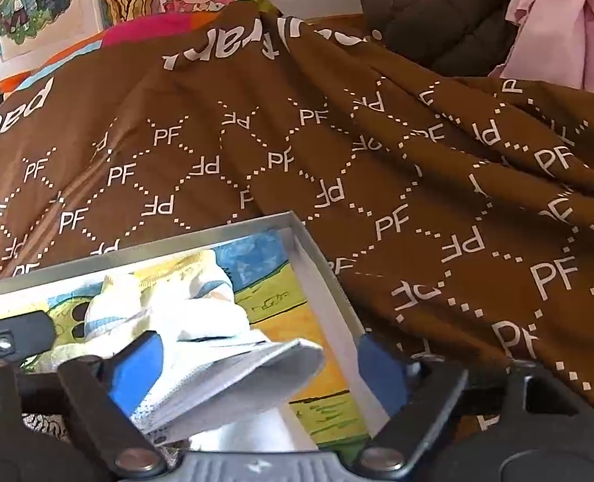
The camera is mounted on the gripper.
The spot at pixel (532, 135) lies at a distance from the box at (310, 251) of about 0.196 m.
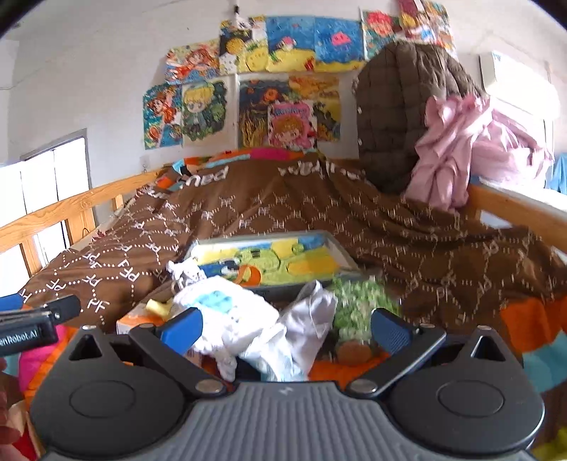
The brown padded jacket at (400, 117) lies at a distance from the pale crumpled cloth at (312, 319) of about 0.825 m.
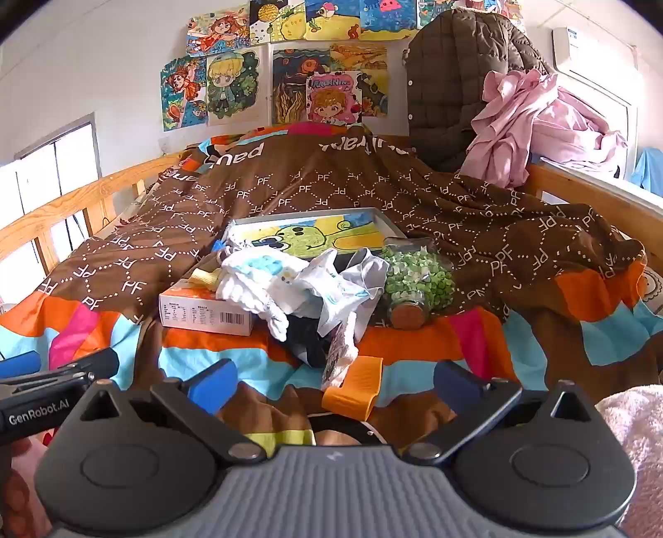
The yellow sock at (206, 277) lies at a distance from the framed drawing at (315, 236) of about 0.334 m.
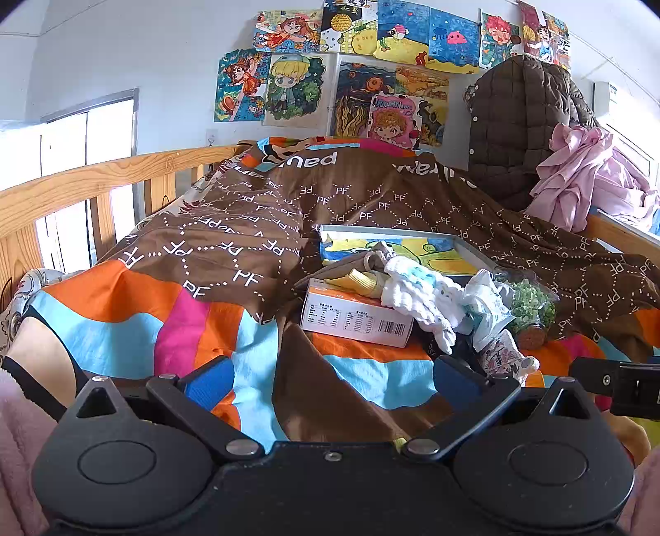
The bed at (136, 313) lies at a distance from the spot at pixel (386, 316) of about 0.266 m.
